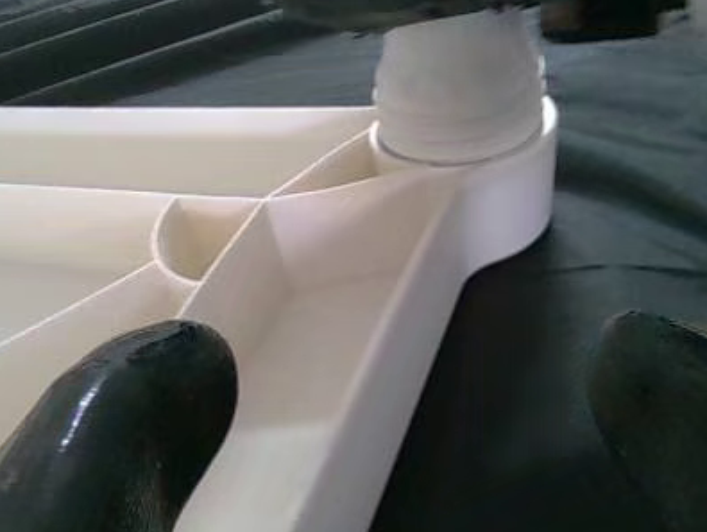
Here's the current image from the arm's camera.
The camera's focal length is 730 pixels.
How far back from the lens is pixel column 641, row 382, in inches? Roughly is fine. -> 3in.
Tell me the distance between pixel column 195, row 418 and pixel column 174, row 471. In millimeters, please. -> 8mm.
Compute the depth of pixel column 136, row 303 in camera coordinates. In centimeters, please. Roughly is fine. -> 20cm.
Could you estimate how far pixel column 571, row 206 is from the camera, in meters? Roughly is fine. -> 0.25m.
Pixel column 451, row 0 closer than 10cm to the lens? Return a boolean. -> False
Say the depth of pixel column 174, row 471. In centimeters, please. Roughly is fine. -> 8cm.
